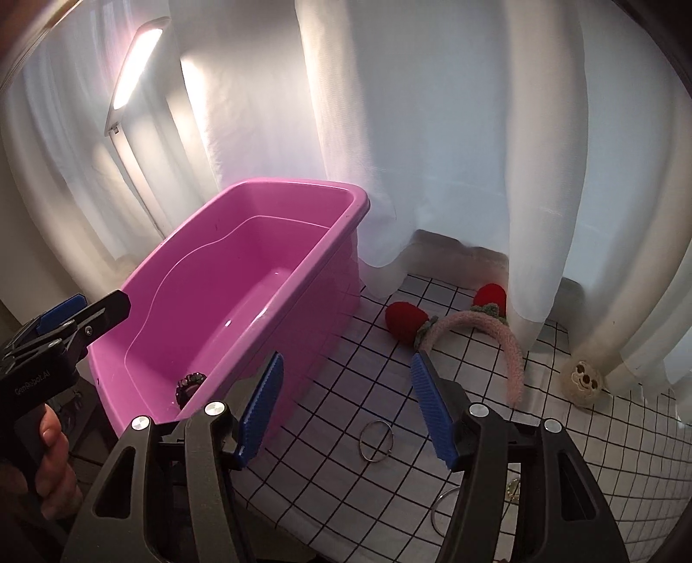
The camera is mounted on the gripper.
I'd like to know the distance between the white curtain located at (432,129) and pixel (294,208).
Just about 215 millimeters.

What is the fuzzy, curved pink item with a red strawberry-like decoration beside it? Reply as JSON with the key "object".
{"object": "headband"}

Pixel (423,315): less than 200 millimeters from camera?
no

please estimate depth for the white curtain located at (432,129)
Its depth is about 264 millimeters.

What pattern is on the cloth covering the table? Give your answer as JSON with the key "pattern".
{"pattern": "black grid lines on white"}

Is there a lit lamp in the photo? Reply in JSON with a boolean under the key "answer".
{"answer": true}

In this picture, how far from the camera is pixel (281,188)?
Roughly 345 millimeters from the viewpoint.

